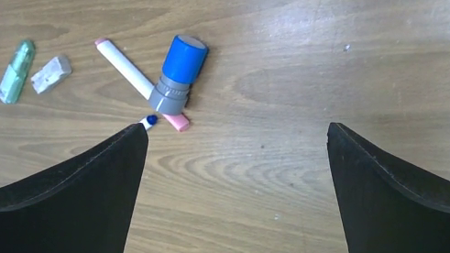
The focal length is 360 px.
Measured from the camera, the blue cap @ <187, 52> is 27.2 cm away.
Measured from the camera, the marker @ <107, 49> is 33.4 cm away.
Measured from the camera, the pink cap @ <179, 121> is 30.1 cm away.
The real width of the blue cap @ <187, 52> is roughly 2.7 cm.
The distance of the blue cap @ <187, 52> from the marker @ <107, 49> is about 10.6 cm.
